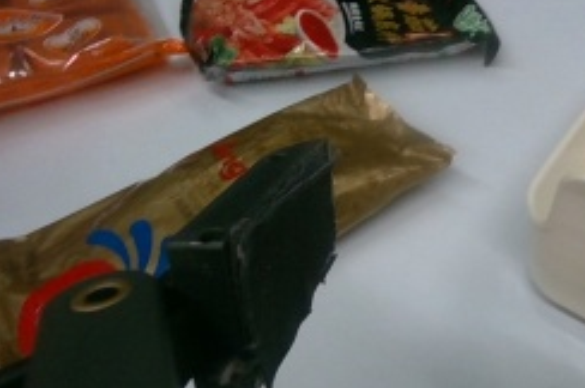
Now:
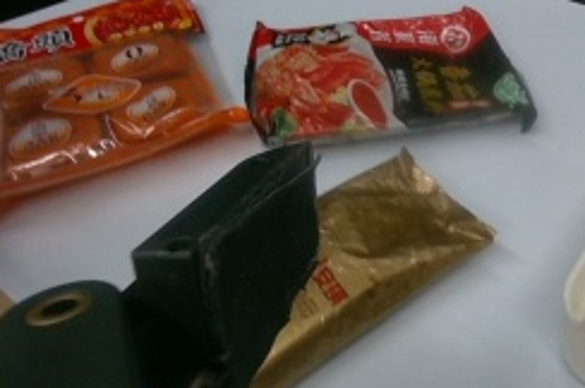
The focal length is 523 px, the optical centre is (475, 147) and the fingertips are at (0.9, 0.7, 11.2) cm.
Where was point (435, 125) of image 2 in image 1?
[390, 56]
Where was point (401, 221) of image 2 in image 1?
[351, 144]
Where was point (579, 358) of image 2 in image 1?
[546, 271]
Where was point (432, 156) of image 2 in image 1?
[387, 86]
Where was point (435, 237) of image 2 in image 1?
[388, 159]
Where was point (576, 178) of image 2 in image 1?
[542, 106]
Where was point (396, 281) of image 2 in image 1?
[344, 200]
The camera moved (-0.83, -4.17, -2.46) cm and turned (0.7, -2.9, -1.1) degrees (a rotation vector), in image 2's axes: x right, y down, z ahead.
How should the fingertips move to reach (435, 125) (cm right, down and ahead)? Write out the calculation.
Same point in image 1: (390, 56)
Lens distortion: small
Without the rotation = (390, 56) rotated by (-0.7, 2.9, 1.1) degrees = (419, 62)
Parallax in y = 62 - 125 = -63 px
Pixels from centre = 62 - 147 = -85 px
Depth = (focal length × move down - pixels from centre × move ahead) / parallax = (523 × (-4.17) - (-85) × (-2.46)) / (-63) = (-2180.91 - 209.1) / (-63) = -2390.01 / (-63) = 37.9 cm
Right of the camera = (x - centre x) × depth / focal length = (435 - 475) × 37.9 / 523 = -2.9 cm
Down from the camera = (y - centre y) × depth / focal length = (125 - 147) × 37.9 / 523 = -1.6 cm
Offset = (right, down, depth) - fingertips = (-2.9, -1.6, 37.9) - (0.9, 0.7, 11.2) = (-3.8, -2.3, 26.7) cm
Would the fingertips close on that exact spot? no
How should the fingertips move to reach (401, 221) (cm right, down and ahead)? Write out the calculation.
Same point in image 1: (351, 144)
Lens distortion: small
Without the rotation = (351, 144) rotated by (-0.7, 2.9, 1.1) degrees = (379, 148)
Parallax in y = 148 - 221 = -73 px
Pixels from centre = 148 - 147 = 1 px
Depth = (focal length × move down - pixels from centre × move ahead) / parallax = (523 × (-4.17) - 1 × (-2.46)) / (-73) = (-2180.91 - (-2.46)) / (-73) = -2178.45 / (-73) = 29.8 cm
Right of the camera = (x - centre x) × depth / focal length = (401 - 475) × 29.8 / 523 = -4.2 cm
Down from the camera = (y - centre y) × depth / focal length = (221 - 147) × 29.8 / 523 = 4.2 cm
Offset = (right, down, depth) - fingertips = (-4.2, 4.2, 29.8) - (0.9, 0.7, 11.2) = (-5.1, 3.5, 18.6) cm
Would the fingertips close on that exact spot? no
